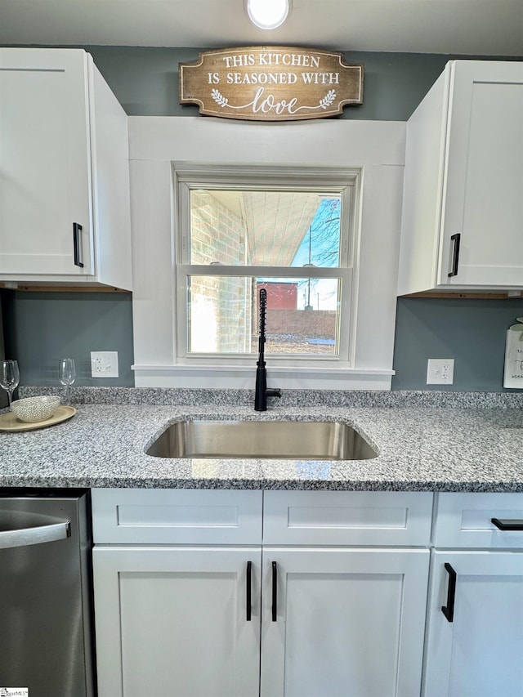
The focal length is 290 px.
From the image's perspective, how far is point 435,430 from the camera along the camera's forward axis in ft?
3.62

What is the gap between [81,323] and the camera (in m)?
1.36

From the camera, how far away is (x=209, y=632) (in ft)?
2.69

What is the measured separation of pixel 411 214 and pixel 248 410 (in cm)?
110

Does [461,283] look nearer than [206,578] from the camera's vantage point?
No

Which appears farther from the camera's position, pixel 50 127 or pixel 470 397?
pixel 470 397

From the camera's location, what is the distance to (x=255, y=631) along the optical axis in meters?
0.82

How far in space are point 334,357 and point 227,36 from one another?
141cm

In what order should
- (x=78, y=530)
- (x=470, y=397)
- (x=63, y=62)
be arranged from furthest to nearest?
1. (x=470, y=397)
2. (x=63, y=62)
3. (x=78, y=530)

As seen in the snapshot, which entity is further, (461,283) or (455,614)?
(461,283)

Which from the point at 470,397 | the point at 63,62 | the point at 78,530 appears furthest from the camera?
the point at 470,397

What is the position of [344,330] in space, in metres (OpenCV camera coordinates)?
(0.40, -0.09, 1.42)

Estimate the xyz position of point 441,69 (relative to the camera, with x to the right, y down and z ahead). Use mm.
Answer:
(784, -1216, 1276)

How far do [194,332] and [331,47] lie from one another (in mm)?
1349

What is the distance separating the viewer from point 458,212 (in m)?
1.04

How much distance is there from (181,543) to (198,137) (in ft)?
4.97

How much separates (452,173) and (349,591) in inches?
54.0

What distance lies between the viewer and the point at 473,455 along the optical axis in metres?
0.90

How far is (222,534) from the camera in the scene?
80 cm

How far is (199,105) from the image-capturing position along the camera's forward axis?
4.07 feet

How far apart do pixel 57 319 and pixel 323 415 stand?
1.28 m

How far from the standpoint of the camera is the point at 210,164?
1295 millimetres

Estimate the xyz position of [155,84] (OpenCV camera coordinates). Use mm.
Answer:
(-456, -1139, 1266)
